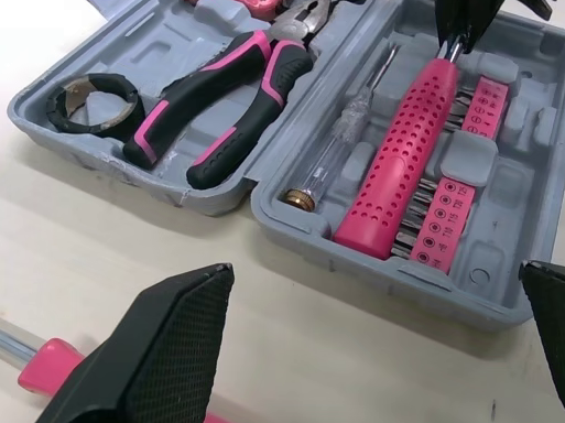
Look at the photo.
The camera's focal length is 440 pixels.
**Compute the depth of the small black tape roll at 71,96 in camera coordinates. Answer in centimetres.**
around 21 cm

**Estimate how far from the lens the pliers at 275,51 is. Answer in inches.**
around 9 in

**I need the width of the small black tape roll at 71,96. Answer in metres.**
around 0.04 m

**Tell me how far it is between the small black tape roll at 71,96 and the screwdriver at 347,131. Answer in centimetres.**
around 14 cm

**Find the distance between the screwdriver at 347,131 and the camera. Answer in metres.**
around 0.20 m

